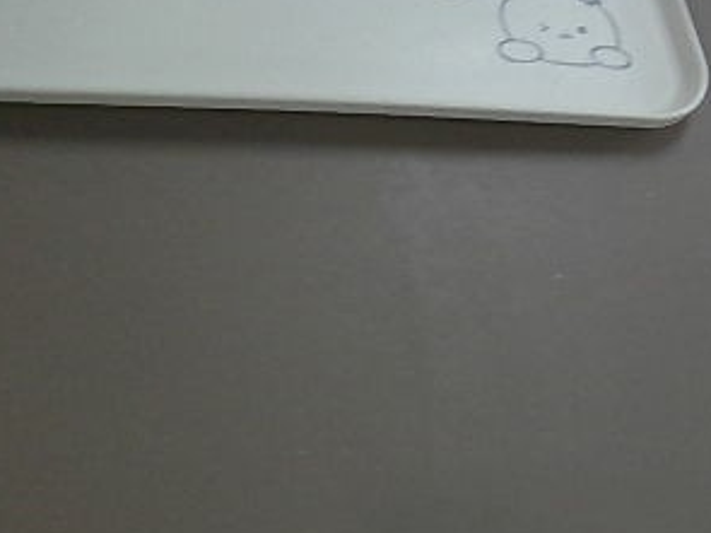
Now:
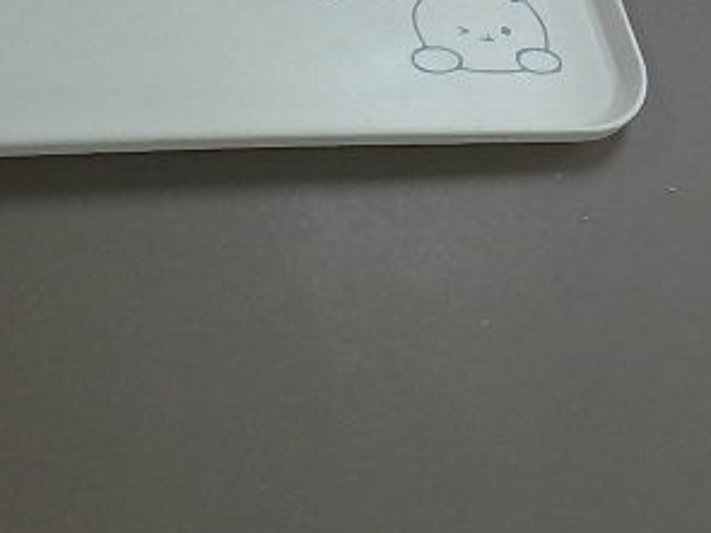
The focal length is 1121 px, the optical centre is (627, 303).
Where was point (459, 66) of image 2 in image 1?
[540, 57]
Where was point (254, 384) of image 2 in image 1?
[352, 312]
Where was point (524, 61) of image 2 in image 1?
[598, 56]
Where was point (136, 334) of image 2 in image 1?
[254, 261]
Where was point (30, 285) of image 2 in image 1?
[166, 215]
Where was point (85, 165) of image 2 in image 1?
[216, 119]
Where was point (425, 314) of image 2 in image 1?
[502, 265]
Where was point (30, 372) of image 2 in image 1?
[164, 286]
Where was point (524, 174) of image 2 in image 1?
[594, 153]
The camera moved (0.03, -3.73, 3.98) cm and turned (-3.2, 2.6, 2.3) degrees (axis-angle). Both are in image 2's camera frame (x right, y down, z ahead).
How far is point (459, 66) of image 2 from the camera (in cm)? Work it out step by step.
In image 1: (540, 57)
Lens distortion: small
Without the rotation = (540, 57) rotated by (3.2, -2.6, -2.3) degrees = (476, -6)
Disparity in y = -6 − 66 = -72 px
Pixels from centre = -6 − 303 = -309 px
Depth = (focal length × move down − pixels from centre × move ahead) / disparity = (1121 × (-3.73) − (-309) × 3.98) / (-72) = (-4181.33 − (-1229.82)) / (-72) = -2951.51 / (-72) = 41.0 cm
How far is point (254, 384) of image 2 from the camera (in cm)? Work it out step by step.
In image 1: (352, 312)
Lens distortion: small
Without the rotation = (352, 312) rotated by (3.2, -2.6, -2.3) degrees = (296, 261)
Disparity in y = 261 − 384 = -123 px
Pixels from centre = 261 − 303 = -42 px
Depth = (focal length × move down − pixels from centre × move ahead) / disparity = (1121 × (-3.73) − (-42) × 3.98) / (-123) = (-4181.33 − (-167.16)) / (-123) = -4014.17 / (-123) = 32.6 cm
